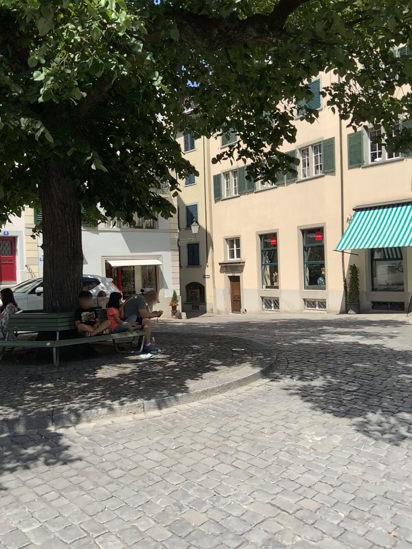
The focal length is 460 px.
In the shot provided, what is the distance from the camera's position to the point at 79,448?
11.9 ft

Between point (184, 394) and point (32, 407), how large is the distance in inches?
60.5

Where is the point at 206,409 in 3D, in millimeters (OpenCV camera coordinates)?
(-8, 1312, 4391)

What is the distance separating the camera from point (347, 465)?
3.23 m

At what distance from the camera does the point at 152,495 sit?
2.88 m

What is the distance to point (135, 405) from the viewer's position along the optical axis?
4.54m

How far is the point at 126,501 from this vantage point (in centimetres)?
282

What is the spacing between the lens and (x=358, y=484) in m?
2.99

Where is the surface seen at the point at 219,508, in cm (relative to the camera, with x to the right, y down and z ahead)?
(7, 140, 273)

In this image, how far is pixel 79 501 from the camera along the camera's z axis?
2.83m

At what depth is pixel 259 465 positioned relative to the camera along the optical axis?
3254 millimetres

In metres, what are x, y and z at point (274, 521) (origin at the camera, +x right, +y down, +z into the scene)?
(0.39, 1.42, 2.61)

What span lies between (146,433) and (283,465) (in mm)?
1214

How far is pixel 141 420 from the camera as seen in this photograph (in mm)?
4141
